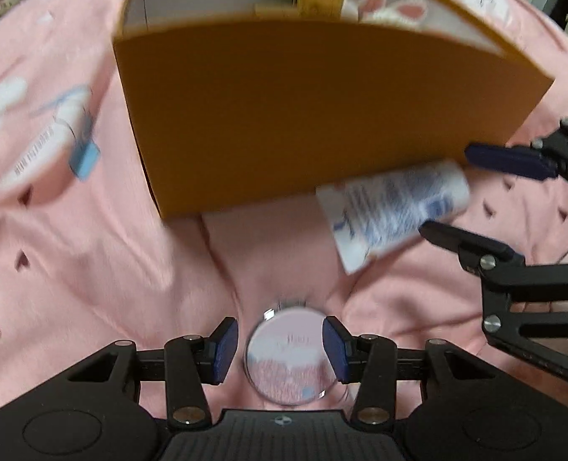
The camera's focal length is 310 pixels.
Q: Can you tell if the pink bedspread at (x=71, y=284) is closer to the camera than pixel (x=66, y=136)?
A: Yes
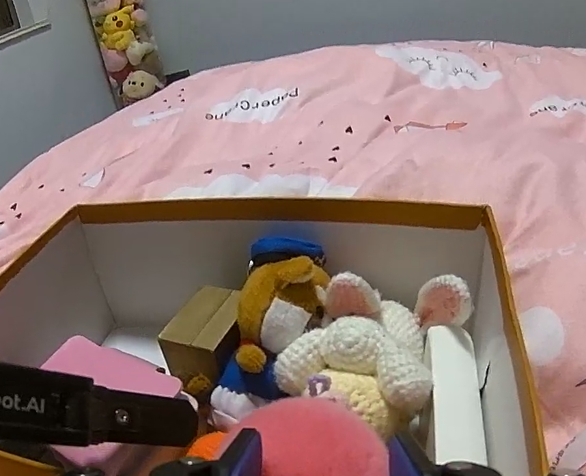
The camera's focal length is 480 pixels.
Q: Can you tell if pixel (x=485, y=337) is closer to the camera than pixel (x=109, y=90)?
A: Yes
